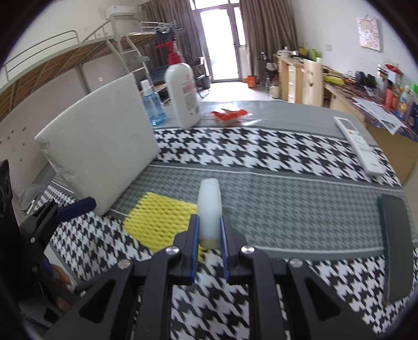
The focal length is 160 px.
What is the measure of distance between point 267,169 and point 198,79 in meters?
2.967

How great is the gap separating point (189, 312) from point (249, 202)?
142 millimetres

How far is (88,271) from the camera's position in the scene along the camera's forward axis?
0.146 m

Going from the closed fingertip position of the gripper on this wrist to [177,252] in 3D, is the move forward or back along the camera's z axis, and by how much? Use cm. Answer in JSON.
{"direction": "back", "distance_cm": 5.3}

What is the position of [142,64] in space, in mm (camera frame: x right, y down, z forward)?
(-881, -1508, 1596)

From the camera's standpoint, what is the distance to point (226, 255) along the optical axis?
79 millimetres

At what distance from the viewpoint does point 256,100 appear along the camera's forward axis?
1.341ft

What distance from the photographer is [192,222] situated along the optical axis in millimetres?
107

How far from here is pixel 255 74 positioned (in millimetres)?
2845

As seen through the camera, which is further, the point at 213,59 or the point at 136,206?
the point at 213,59

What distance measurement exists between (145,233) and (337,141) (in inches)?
14.53

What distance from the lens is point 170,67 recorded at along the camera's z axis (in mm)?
257

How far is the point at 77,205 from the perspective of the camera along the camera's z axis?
13.8cm

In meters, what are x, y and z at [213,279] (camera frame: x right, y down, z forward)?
(0.005, 0.099, 0.135)

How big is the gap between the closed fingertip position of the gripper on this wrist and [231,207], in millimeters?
67

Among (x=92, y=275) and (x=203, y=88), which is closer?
(x=92, y=275)

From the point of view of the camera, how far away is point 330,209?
157 millimetres

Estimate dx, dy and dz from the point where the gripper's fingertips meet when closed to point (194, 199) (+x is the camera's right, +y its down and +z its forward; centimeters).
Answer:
(-2.0, -0.9, 7.9)

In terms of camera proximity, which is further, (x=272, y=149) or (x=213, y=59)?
(x=213, y=59)

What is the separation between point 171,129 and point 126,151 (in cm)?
15.7

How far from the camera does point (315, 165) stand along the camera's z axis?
0.689ft

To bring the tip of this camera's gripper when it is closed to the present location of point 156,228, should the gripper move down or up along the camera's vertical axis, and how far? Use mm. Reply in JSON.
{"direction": "down", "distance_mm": 21}

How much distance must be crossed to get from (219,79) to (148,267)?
13.699 feet

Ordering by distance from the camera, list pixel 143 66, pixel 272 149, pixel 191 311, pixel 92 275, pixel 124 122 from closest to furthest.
pixel 191 311
pixel 92 275
pixel 124 122
pixel 272 149
pixel 143 66

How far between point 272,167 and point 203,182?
0.393 feet

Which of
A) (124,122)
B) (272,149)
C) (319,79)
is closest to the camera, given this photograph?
(124,122)

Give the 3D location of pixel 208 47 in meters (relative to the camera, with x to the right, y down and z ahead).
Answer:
(-0.031, -3.015, 2.782)
